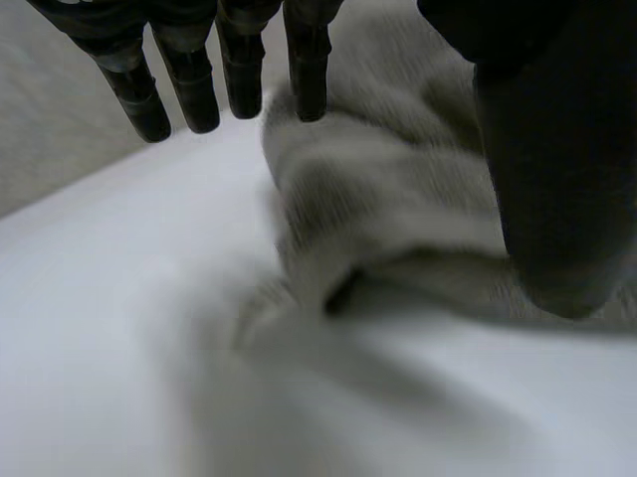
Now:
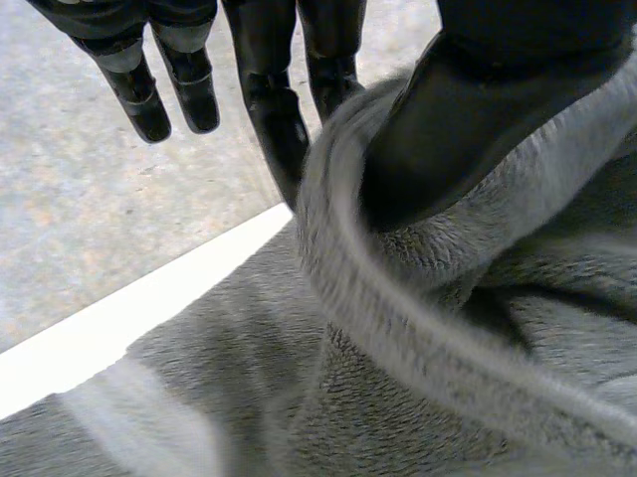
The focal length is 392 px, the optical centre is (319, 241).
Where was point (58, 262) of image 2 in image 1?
out of view
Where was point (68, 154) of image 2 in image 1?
out of view
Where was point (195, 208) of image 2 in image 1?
[53, 146]
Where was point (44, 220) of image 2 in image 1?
out of view
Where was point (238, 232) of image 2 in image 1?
[107, 173]
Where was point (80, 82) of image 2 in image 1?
out of view
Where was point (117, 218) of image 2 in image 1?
out of view
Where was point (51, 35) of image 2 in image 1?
out of view
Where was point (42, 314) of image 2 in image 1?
out of view
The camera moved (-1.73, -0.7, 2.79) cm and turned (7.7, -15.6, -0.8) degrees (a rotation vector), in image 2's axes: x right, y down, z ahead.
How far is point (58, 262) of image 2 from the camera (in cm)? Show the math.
In image 1: out of view, so can't triangulate
Depth ≈ 56.5 cm
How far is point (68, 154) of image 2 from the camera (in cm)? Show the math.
In image 1: out of view, so can't triangulate
Depth ≈ 54.6 cm
